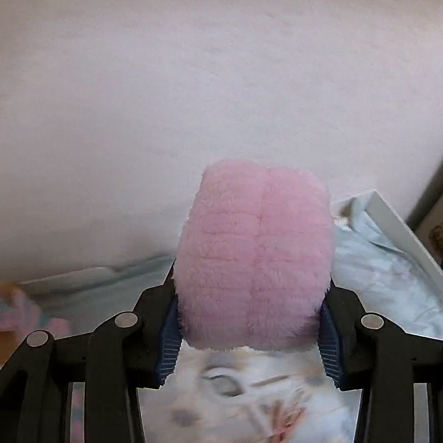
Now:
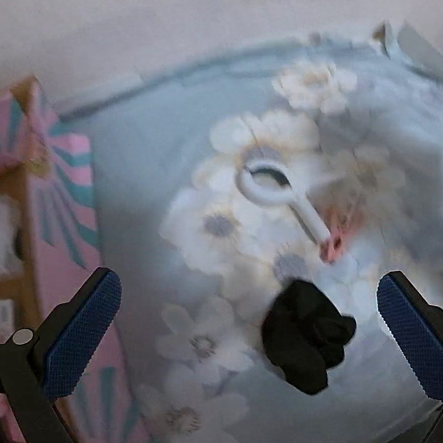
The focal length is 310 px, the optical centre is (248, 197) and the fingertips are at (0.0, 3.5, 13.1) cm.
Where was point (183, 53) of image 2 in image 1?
[150, 250]
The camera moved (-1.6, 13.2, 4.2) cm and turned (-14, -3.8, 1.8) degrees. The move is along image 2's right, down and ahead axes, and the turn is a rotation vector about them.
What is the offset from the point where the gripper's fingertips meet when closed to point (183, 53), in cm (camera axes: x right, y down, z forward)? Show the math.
In image 1: (150, 250)
Lens distortion: too large to triangulate
Depth: about 28.1 cm
Right of the camera: about -6.5 cm
Down from the camera: about -14.4 cm
From the fingertips = (right, down, depth) - fingertips = (-6.5, -14.4, 28.1) - (0.0, 3.5, 13.1) = (-6.5, -17.9, 15.0) cm
Between the fingers? no
